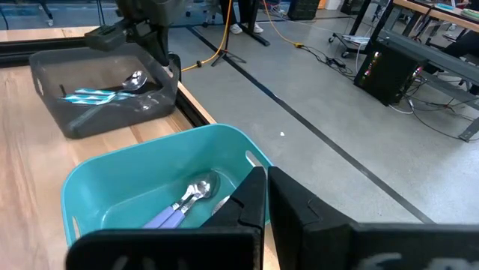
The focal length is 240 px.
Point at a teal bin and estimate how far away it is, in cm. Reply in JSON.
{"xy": [129, 182], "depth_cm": 29.2}
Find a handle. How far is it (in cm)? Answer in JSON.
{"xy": [174, 222], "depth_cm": 28.8}
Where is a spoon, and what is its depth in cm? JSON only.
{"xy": [206, 187], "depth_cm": 33.1}
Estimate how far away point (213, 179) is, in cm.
34.5
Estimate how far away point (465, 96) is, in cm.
227.5
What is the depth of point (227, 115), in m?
1.890
